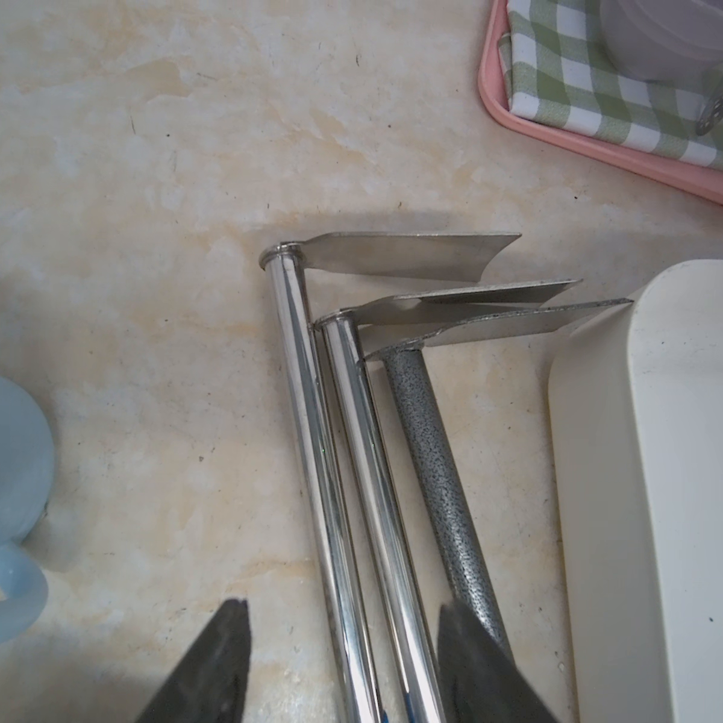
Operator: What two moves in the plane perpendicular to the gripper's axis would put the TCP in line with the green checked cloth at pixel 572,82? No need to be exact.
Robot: Right by 17 cm; up by 13 cm
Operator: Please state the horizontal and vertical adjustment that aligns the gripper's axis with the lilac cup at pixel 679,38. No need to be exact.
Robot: Right by 22 cm; up by 15 cm
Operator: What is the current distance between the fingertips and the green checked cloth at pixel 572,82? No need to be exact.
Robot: Around 35 cm
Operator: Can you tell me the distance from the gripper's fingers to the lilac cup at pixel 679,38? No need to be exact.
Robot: Around 37 cm
